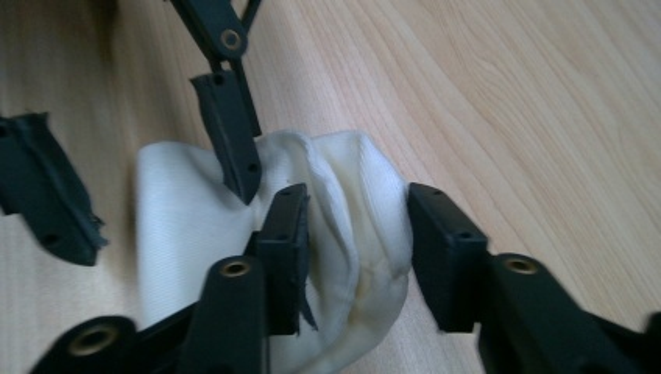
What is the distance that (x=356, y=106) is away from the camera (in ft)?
0.53

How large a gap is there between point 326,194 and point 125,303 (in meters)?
0.07

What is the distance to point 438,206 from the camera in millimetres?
78

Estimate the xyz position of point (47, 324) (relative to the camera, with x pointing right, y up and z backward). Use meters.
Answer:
(-0.082, -0.040, -0.098)

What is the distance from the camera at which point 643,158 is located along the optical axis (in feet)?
0.68

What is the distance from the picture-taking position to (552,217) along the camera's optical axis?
168 mm

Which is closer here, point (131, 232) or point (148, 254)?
point (148, 254)

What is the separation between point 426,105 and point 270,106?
0.08 meters

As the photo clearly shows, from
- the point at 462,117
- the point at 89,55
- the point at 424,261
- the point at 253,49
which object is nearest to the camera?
the point at 424,261

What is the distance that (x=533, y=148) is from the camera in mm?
184

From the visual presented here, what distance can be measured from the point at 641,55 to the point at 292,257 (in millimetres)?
326

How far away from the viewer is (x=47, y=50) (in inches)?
5.11

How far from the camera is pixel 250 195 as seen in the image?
8.9cm

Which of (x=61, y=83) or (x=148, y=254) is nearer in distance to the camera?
(x=148, y=254)

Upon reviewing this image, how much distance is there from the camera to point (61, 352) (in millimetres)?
48

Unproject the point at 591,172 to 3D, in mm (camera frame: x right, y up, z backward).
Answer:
(147, 8, -189)

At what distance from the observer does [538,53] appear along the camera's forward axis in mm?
220

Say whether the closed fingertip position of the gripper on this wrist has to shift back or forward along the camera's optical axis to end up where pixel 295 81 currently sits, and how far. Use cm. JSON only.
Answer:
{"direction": "forward", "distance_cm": 4.4}

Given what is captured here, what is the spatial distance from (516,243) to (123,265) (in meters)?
0.16

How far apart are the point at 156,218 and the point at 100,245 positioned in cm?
2.0

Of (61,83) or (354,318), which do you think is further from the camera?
(61,83)

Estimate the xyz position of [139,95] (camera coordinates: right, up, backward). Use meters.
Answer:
(-0.075, 0.036, -0.133)

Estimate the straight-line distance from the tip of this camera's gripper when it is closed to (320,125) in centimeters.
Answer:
5.3

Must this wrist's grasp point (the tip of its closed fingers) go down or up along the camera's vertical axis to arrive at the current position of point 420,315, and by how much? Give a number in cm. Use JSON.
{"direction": "down", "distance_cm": 4.3}

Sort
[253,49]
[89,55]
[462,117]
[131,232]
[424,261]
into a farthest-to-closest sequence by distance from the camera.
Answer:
1. [462,117]
2. [253,49]
3. [89,55]
4. [131,232]
5. [424,261]

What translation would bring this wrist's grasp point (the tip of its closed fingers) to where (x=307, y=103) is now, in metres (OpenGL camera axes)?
(-0.019, 0.044, -0.041)

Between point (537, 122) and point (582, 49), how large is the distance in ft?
0.31
